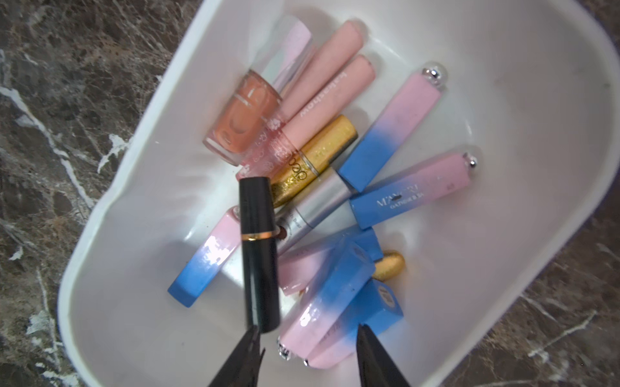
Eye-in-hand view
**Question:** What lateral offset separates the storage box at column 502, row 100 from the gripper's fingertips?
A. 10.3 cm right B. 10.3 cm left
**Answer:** A

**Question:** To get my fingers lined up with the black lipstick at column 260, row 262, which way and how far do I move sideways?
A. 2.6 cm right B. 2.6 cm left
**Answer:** B

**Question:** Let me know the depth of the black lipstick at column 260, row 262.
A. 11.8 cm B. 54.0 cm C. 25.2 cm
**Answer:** A

